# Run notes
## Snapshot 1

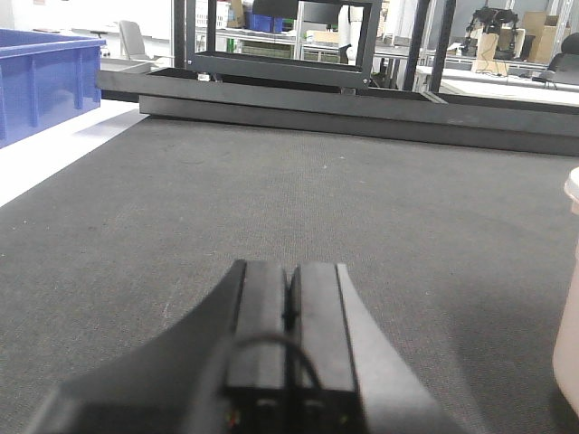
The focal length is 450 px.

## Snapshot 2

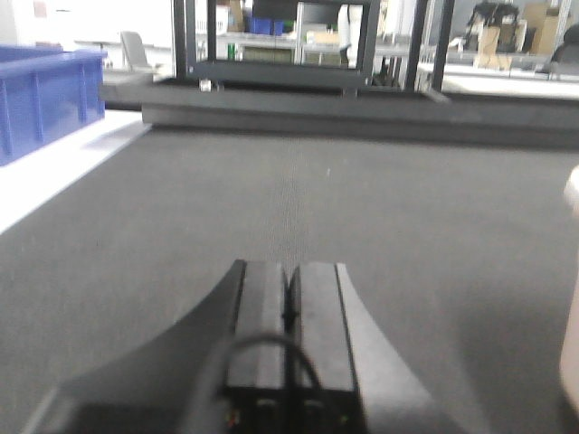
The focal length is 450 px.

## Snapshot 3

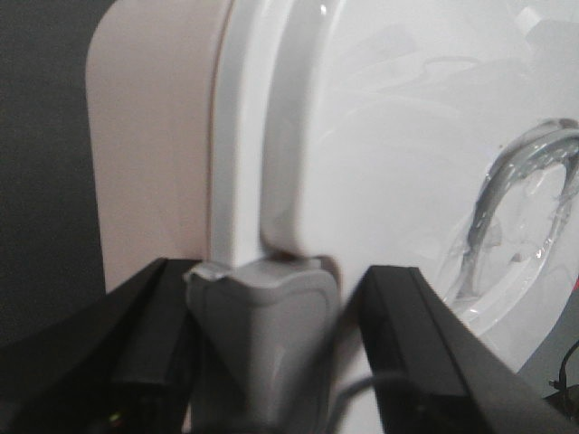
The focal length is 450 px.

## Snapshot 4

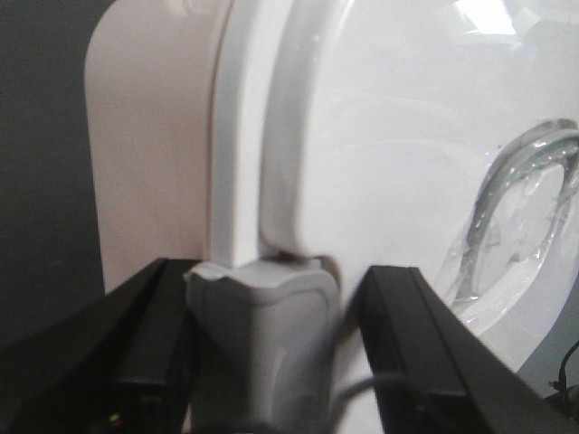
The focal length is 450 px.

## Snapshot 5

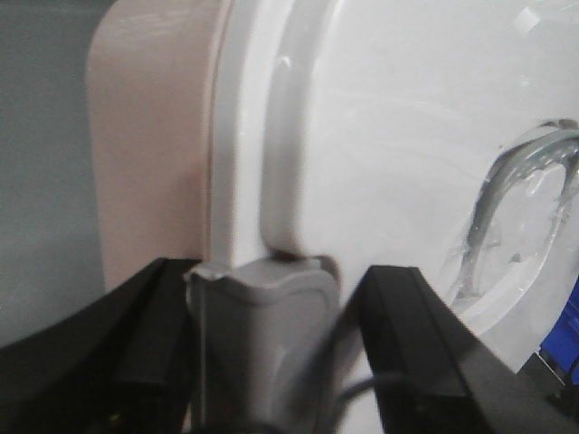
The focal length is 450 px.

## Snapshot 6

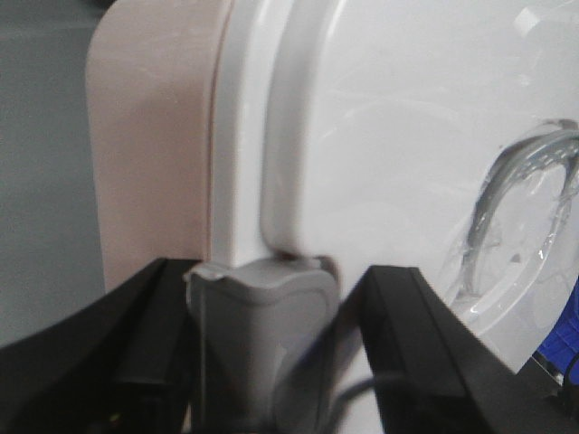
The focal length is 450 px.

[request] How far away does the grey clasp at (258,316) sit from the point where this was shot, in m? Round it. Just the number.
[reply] 0.09
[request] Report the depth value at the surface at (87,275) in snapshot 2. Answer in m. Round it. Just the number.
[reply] 0.41
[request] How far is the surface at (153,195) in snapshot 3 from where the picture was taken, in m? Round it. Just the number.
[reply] 0.11
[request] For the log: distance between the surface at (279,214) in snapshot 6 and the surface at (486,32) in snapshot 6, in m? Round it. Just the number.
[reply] 0.07
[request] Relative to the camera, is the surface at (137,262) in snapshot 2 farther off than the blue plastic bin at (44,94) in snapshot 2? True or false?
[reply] false
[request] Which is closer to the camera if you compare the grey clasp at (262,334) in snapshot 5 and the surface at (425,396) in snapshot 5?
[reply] surface at (425,396) in snapshot 5
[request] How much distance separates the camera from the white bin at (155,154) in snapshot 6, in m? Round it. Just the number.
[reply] 0.10
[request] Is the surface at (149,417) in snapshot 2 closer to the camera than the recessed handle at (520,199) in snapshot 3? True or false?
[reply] true
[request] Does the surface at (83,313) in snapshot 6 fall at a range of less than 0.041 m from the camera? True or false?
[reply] false
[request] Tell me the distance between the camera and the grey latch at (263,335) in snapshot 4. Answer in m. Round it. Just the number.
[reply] 0.09
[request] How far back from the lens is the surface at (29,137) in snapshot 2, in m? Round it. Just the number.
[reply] 0.77
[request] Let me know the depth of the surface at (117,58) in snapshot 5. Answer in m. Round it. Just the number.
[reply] 0.11
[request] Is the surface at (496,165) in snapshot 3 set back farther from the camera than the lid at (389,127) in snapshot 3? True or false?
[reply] true
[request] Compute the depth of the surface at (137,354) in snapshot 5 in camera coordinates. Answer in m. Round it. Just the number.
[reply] 0.08
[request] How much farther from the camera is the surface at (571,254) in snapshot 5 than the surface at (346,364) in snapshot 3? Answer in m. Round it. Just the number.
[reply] 0.14
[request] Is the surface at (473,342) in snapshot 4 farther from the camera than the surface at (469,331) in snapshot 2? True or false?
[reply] false
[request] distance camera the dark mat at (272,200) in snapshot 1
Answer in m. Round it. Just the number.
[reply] 0.57
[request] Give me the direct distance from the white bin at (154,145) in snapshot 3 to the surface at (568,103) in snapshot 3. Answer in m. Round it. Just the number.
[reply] 0.14
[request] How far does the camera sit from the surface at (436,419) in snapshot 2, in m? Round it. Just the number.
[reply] 0.06
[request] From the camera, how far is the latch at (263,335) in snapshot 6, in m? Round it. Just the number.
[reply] 0.09
